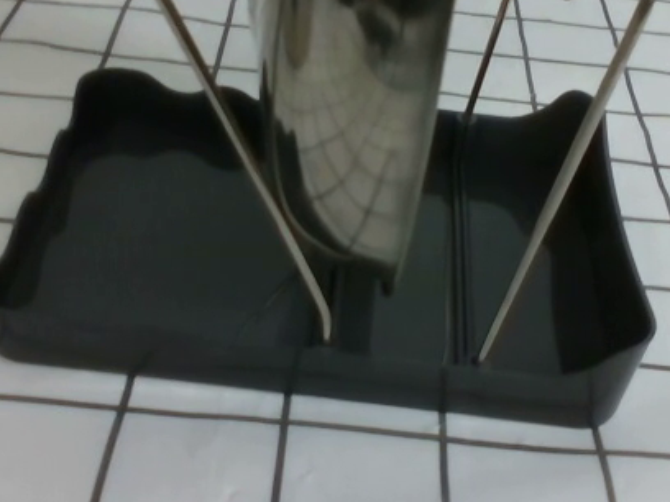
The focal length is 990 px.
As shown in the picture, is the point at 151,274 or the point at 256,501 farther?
the point at 151,274

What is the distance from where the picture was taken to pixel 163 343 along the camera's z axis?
12.28 inches

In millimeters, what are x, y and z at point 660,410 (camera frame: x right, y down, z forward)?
(111, 55, 337)

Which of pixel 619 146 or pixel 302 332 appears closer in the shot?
pixel 302 332

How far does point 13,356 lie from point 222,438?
73mm

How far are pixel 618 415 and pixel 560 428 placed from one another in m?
0.023

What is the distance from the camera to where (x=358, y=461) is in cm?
30.6

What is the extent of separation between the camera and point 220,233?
1.247ft

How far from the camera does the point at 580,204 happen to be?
0.399 m

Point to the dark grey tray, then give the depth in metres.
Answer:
(122, 246), 0.368 metres

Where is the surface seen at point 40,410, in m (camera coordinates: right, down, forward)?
(-0.090, 0.049, 0.308)

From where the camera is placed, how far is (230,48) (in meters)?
0.483

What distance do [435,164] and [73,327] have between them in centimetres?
18.2

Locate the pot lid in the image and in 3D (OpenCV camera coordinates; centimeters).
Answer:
(350,66), at (0.3, -4.0, 21.6)

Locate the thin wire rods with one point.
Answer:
(570, 168)

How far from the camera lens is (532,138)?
421mm

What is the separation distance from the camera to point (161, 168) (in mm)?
405

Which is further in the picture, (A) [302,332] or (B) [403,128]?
(A) [302,332]

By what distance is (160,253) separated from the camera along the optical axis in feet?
1.206

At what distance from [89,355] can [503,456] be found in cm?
13.4
